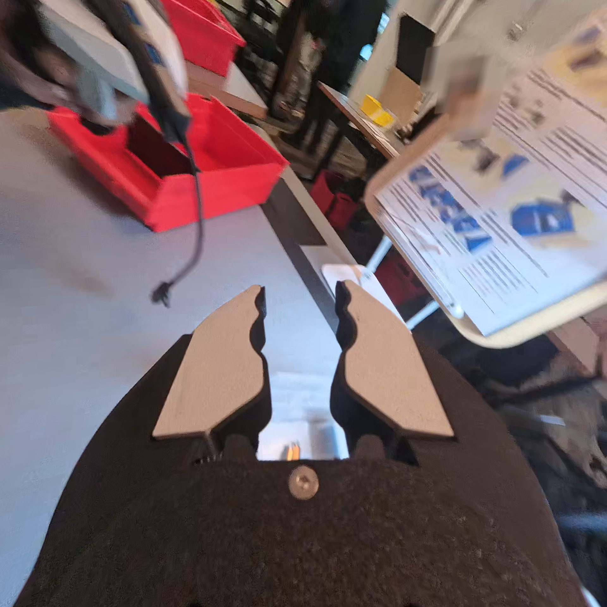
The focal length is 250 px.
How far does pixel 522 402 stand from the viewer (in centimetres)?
154.3

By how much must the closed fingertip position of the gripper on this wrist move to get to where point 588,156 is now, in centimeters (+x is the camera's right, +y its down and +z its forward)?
(35.3, -17.4, 17.1)

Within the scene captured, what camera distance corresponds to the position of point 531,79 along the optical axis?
356mm

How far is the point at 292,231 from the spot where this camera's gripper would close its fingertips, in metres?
0.45

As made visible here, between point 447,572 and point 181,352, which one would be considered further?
point 181,352

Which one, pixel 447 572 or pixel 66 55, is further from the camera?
pixel 66 55

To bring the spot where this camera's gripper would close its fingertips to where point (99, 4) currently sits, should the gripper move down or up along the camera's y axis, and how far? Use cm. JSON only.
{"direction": "up", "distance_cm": 15.7}

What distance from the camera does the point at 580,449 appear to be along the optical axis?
211.3 cm

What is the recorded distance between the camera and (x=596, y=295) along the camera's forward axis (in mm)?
295

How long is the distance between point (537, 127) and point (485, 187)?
0.09 meters

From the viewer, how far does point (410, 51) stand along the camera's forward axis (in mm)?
1545

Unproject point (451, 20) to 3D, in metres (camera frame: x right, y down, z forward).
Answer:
(2.103, -4.025, 3.616)

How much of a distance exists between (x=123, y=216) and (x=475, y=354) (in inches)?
87.20

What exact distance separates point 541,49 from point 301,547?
5267 mm

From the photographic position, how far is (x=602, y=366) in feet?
3.78

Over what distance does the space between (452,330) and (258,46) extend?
11.945 feet

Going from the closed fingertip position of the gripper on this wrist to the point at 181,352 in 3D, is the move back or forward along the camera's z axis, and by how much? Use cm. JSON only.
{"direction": "back", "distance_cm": 5.9}

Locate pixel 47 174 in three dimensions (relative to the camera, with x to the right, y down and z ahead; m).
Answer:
(-0.352, -0.177, 0.350)

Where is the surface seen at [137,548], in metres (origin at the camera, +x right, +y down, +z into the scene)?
(-0.027, 0.040, 0.042)

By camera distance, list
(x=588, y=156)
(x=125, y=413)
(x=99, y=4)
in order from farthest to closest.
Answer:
1. (x=588, y=156)
2. (x=99, y=4)
3. (x=125, y=413)

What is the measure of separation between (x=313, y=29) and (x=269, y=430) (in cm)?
380.1

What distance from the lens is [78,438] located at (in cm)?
21.8

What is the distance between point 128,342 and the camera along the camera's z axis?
0.28m

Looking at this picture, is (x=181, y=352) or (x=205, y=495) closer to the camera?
(x=205, y=495)

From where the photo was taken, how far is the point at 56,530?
0.152 feet

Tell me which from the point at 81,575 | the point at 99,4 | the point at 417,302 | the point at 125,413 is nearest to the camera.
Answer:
the point at 81,575

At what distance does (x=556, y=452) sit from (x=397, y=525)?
2561 millimetres
